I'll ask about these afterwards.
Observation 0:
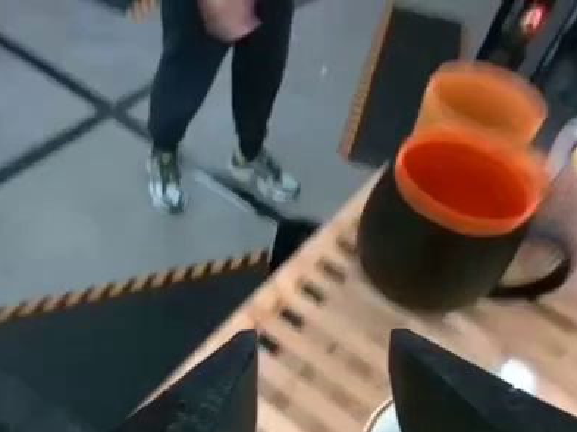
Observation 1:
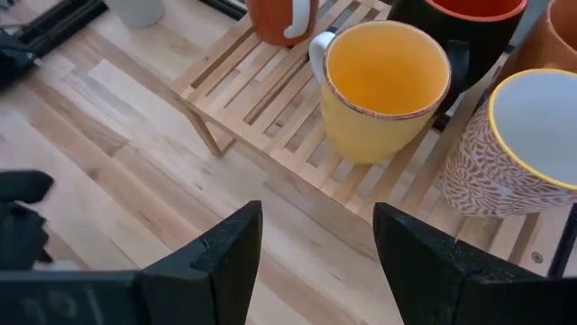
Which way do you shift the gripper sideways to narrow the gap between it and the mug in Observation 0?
right

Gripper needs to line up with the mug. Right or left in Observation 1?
right

